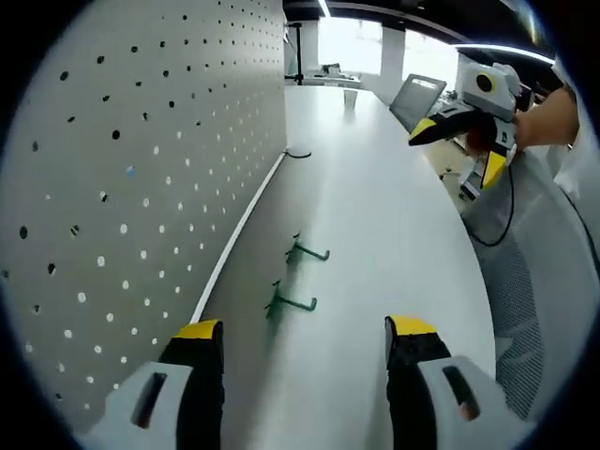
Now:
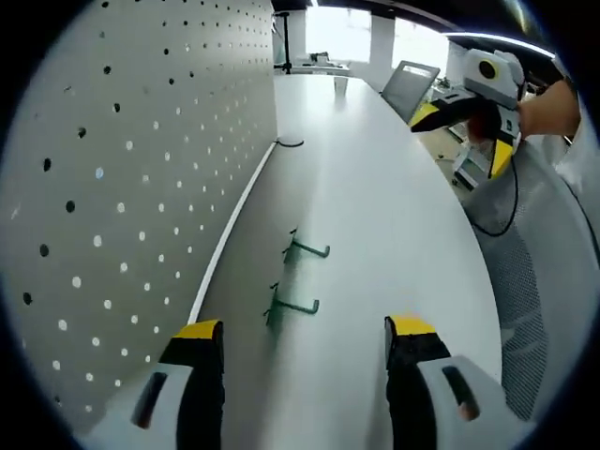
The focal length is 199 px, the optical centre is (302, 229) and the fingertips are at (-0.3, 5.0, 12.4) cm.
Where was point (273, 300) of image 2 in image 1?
[274, 295]
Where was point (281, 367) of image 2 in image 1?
[279, 359]
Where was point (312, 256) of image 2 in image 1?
[313, 259]
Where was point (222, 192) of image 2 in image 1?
[233, 197]
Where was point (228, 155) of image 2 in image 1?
[240, 164]
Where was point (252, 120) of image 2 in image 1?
[264, 131]
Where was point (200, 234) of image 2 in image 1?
[210, 234]
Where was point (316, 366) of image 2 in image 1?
[315, 363]
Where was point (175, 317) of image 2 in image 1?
[177, 321]
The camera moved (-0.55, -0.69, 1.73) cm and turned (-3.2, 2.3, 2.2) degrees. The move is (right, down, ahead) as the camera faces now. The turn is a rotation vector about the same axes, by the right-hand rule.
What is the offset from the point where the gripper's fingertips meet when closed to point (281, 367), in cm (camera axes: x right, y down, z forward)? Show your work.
Same point in image 1: (279, 359)
Lens distortion: too large to triangulate
Estimated depth ≈ 13.6 cm
Right of the camera ≈ -1.7 cm
Down from the camera ≈ 11.6 cm
Offset = (right, down, depth) − fingertips = (-1.7, 11.6, 13.6) − (-0.3, 5.0, 12.4) = (-1.4, 6.6, 1.2) cm
Is that point where the fingertips would close? no
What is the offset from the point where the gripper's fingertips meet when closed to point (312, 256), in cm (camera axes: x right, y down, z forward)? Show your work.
Same point in image 1: (313, 259)
Lens distortion: small
Without the rotation = (313, 259) rotated by (3.2, -2.3, -2.2) degrees = (306, 247)
Parallax in y = 247 − 256 = -9 px, too small to triangulate
Estimated depth ≈ 20.8 cm
Right of the camera = (x − centre x) × depth / focal length = (312 − 302) × 20.8 / 199 = 1.0 cm
Down from the camera = (y − centre y) × depth / focal length = (256 − 229) × 20.8 / 199 = 2.8 cm
Offset = (right, down, depth) − fingertips = (1.0, 2.8, 20.8) − (-0.3, 5.0, 12.4) = (1.3, -2.2, 8.4) cm
Is that point where the fingertips would close? no
